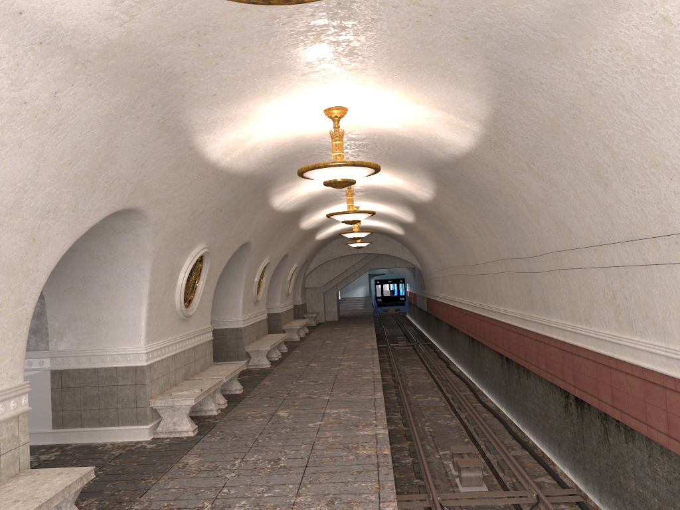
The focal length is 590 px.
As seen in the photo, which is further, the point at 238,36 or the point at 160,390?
the point at 160,390

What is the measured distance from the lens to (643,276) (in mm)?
5368

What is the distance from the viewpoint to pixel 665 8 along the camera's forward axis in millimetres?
3113

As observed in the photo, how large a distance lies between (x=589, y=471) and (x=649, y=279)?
3457mm

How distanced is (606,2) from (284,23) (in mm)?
2357

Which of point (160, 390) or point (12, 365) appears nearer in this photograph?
point (12, 365)

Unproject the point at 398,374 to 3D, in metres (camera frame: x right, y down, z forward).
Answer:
(1.64, 3.37, 16.58)

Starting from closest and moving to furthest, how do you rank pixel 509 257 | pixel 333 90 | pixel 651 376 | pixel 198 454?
pixel 651 376 < pixel 333 90 < pixel 198 454 < pixel 509 257

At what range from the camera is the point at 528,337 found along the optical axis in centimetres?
977

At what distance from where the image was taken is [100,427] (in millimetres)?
7754

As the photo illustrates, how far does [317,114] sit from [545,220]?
310 centimetres

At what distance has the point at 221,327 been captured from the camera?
13755 millimetres

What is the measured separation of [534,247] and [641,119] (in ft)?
14.3

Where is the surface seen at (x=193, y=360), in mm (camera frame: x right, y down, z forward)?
(-2448, 1760, 9846)

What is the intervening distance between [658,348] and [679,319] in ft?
1.65

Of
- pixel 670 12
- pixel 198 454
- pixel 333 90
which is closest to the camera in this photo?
pixel 670 12

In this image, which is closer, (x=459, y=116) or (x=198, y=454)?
(x=459, y=116)

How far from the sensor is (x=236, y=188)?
8924 mm

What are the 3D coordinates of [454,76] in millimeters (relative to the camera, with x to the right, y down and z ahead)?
(1058, -1653, 5438)

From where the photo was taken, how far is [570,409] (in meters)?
8.18

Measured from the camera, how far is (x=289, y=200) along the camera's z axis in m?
12.2

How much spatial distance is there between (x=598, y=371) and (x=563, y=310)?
1.21 metres

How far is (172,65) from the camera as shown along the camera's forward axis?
15.2 feet
